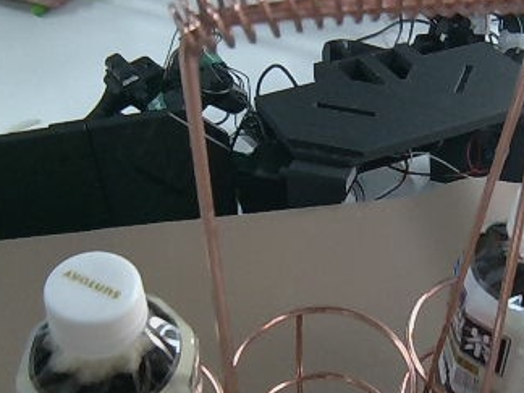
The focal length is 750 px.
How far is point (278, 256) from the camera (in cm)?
54.8
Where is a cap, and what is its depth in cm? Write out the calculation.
Pixel: (96, 301)
Endpoints: (87, 252), (104, 356)
Apparent size = sqrt((104 - 87)^2 + (356 - 252)^2) = 105 px
Actual size ≈ 3.5 cm
Depth = focal length * actual size / apparent size = 750 * 3.5 / 105 = 25.0 cm
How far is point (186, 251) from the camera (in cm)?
54.4
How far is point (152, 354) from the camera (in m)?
0.268
